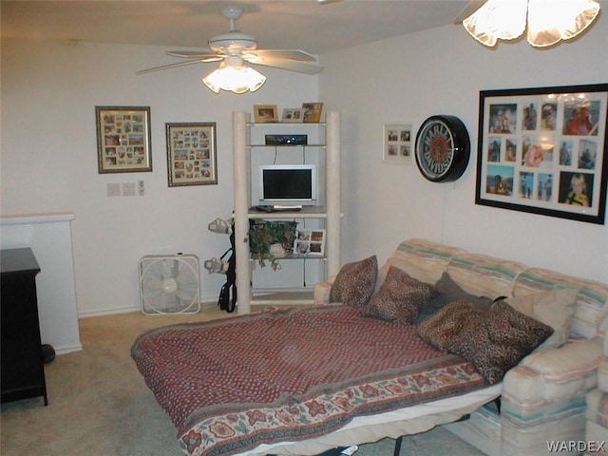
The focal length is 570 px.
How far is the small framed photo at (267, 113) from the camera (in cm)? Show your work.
Endpoints: (253, 113), (277, 113)
Actual size ≈ 22.1 cm
Size in pixels = 277 - 253 = 24 px
Distance = focal length · actual size / size in pixels = 570 · 22.1 / 24 = 524.9 cm
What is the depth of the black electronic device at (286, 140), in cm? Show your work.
Endpoints: (264, 139), (307, 139)
Actual size ≈ 38.1 cm
Size in pixels = 307 - 264 = 43 px
Distance = focal length · actual size / size in pixels = 570 · 38.1 / 43 = 505.0 cm
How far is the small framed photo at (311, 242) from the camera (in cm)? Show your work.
Endpoints: (294, 242), (325, 242)
Actual size ≈ 28.0 cm
Size in pixels = 325 - 294 = 31 px
Distance = focal length · actual size / size in pixels = 570 · 28.0 / 31 = 514.8 cm
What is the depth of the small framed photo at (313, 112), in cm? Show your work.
Endpoints: (301, 108), (323, 108)
Actual size ≈ 19.5 cm
Size in pixels = 323 - 301 = 22 px
Distance = focal length · actual size / size in pixels = 570 · 19.5 / 22 = 505.2 cm
